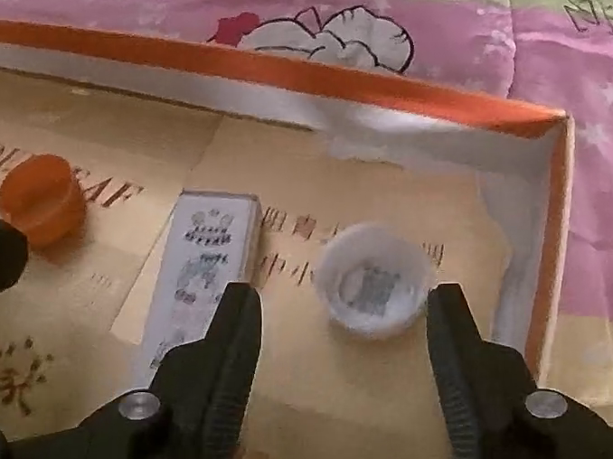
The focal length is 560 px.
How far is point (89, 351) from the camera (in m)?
0.143
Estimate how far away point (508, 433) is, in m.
0.074
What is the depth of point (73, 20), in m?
0.238
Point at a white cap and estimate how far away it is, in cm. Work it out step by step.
Position in the image: (374, 277)
Opposite edges: (342, 330), (398, 237)
Size in pixels = sqrt((398 - 342)^2 + (330 - 237)^2) = 109 px
Actual size: about 3.0 cm
Depth = focal length * actual size / size in pixels = 560 * 3.0 / 109 = 15.4 cm
